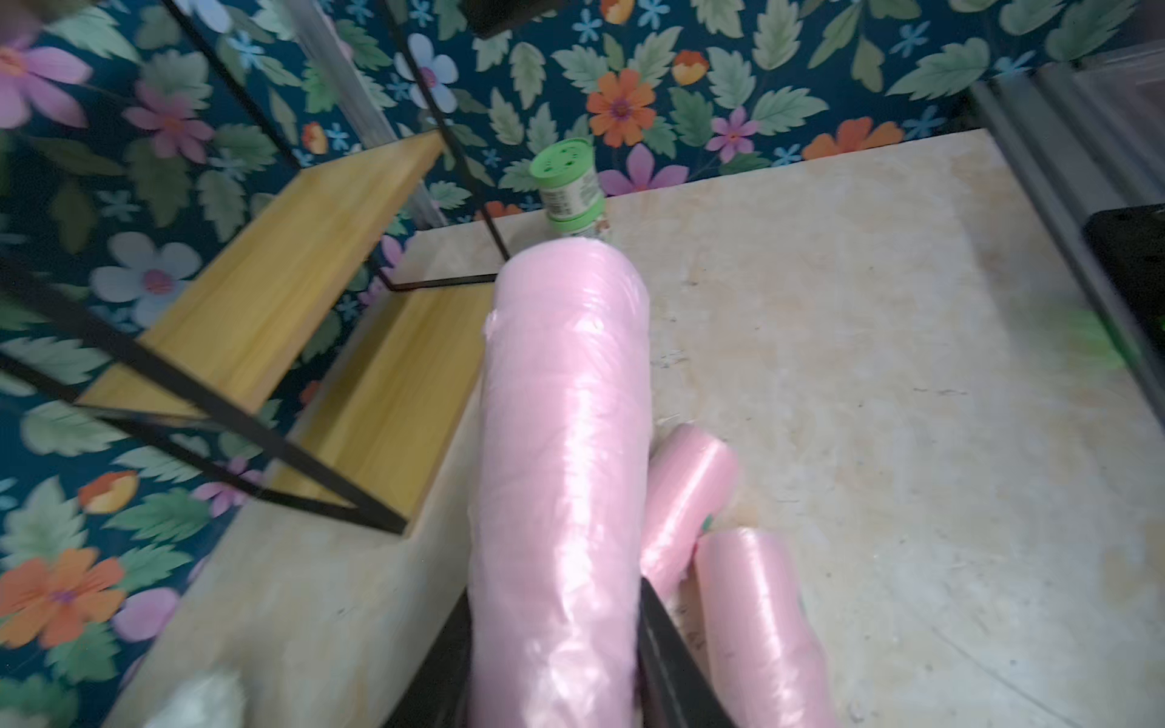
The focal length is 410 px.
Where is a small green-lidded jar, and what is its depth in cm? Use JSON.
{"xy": [571, 188], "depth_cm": 42.0}
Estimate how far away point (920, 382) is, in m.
0.288
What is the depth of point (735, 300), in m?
0.385
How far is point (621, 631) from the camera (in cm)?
7.6
